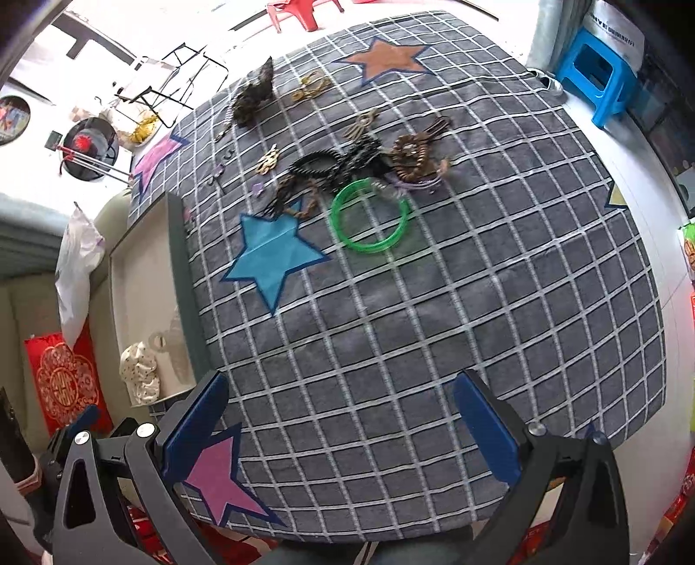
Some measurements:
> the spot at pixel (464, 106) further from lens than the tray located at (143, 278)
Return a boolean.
False
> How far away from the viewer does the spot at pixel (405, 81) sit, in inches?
Depth: 10.5 inches.
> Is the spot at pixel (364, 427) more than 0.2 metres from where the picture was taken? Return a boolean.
True
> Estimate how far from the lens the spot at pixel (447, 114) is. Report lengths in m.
The camera is 0.246 metres from the spot at pixel (447, 114).
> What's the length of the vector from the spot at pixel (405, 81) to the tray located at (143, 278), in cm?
The distance is about 50.2 centimetres.
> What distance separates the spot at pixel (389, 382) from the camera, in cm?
It's about 24.0 centimetres away.
